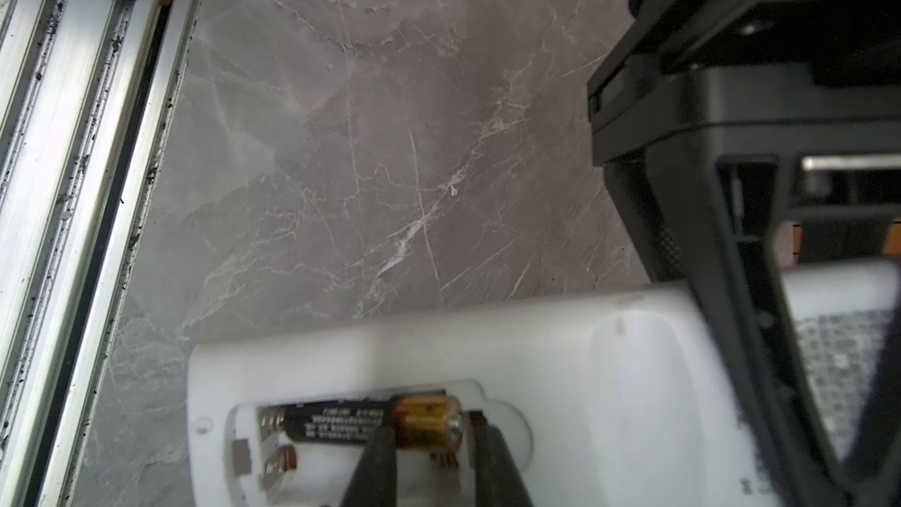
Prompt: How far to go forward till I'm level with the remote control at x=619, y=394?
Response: around 0.006 meters

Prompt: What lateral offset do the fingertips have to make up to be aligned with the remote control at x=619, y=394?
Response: right 0.038 meters

